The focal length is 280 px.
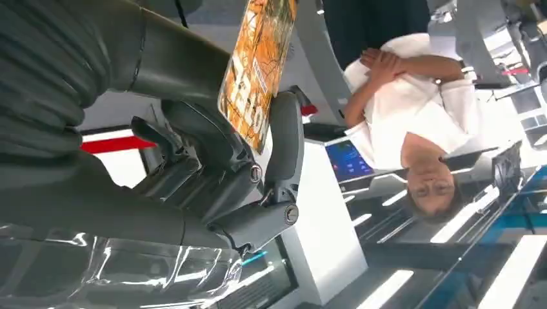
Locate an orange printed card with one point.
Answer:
[257, 67]

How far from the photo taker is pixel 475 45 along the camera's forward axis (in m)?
2.985

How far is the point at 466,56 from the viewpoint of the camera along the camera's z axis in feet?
10.006

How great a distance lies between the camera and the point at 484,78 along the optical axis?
2.991 meters
